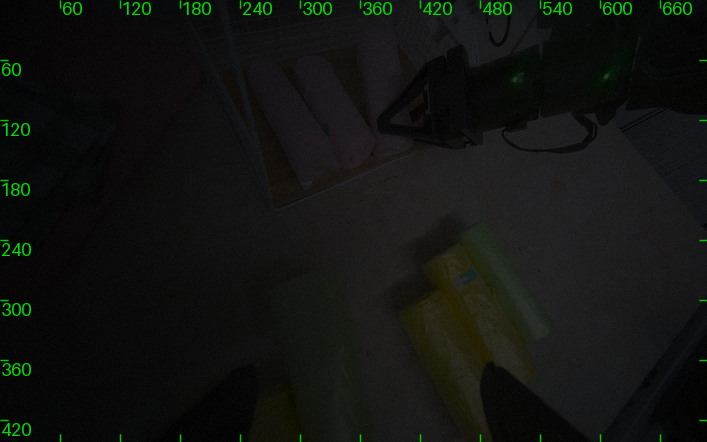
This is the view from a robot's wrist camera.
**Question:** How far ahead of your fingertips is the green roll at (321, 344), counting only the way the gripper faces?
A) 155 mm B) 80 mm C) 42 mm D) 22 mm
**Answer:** B

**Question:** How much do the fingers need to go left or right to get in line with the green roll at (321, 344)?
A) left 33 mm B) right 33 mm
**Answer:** A

